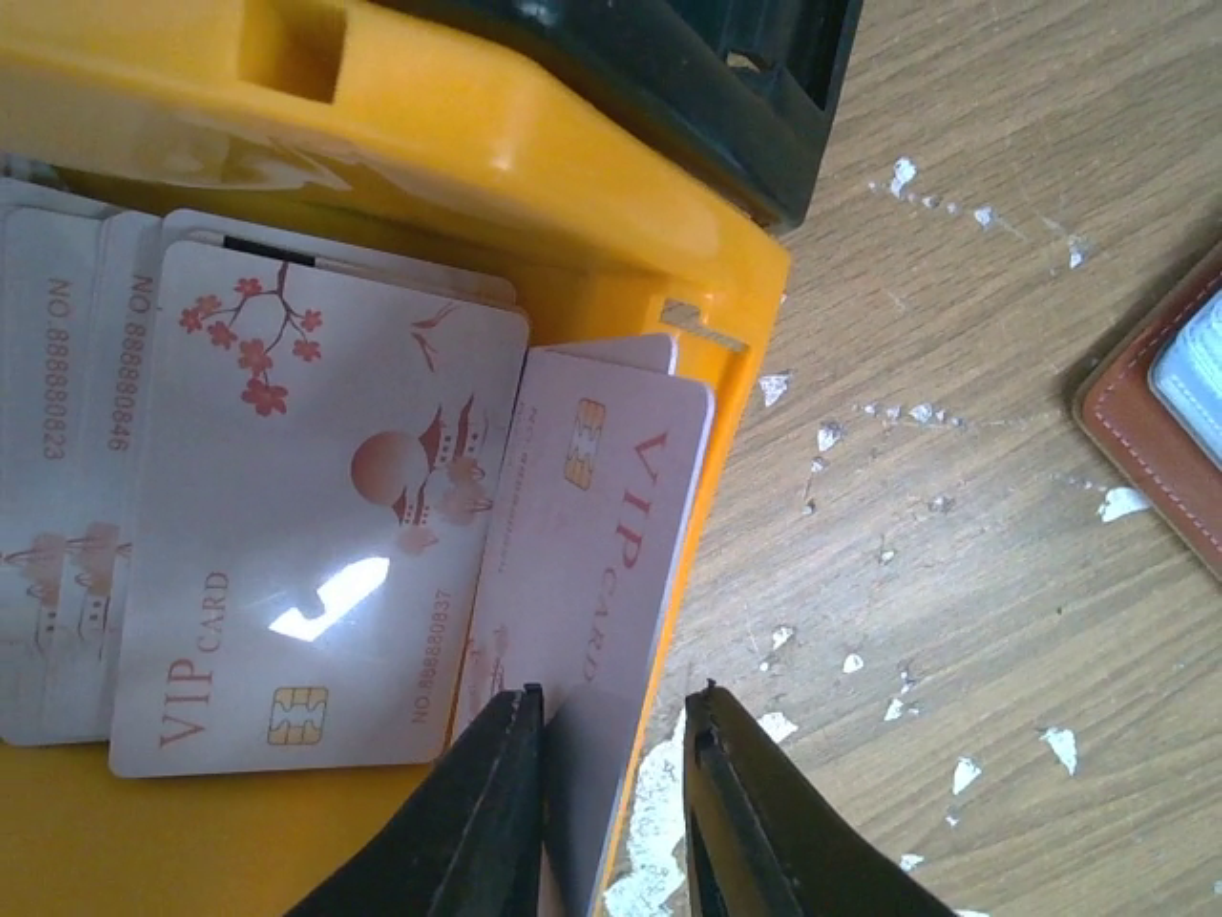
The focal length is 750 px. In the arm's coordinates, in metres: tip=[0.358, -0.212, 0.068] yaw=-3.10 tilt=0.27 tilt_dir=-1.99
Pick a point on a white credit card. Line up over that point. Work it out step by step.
White credit card: at (48, 247)
Going straight down, the gripper lands at: (614, 735)
Offset right in the picture ≈ -0.075 m
Offset up in the picture ≈ 0.063 m
Picture right, in the arm's axes = (cos(yaw), sin(yaw)) = (cos(-3.10), sin(-3.10)) = (-0.999, -0.042)
Picture up, in the arm's axes = (-sin(yaw), cos(yaw)) = (0.042, -0.999)
Move = offset right × picture right + offset up × picture up = -0.075 × (-0.999, -0.042) + 0.063 × (0.042, -0.999) = (0.078, -0.060) m
Target = tip + move = (0.358, -0.212) + (0.078, -0.060) = (0.436, -0.272) m
Length of the move = √(0.078² + (-0.060)²) = 0.098 m
Lined up before the move (within 0.02 m)? 0.098 ≥ 0.02, so no
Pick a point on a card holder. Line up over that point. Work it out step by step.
Card holder: at (1121, 415)
Going straight down, the gripper lands at: (614, 735)
Offset right in the picture ≈ 0.107 m
Offset up in the picture ≈ 0.032 m
Picture right, in the arm's axes = (cos(yaw), sin(yaw)) = (cos(-3.10), sin(-3.10)) = (-0.999, -0.042)
Picture up, in the arm's axes = (-sin(yaw), cos(yaw)) = (0.042, -0.999)
Move = offset right × picture right + offset up × picture up = 0.107 × (-0.999, -0.042) + 0.032 × (0.042, -0.999) = (-0.106, -0.036) m
Target = tip + move = (0.358, -0.212) + (-0.106, -0.036) = (0.252, -0.248) m
Length of the move = √((-0.106)² + (-0.036)²) = 0.112 m
Lined up before the move (within 0.02 m)? 0.112 ≥ 0.02, so no
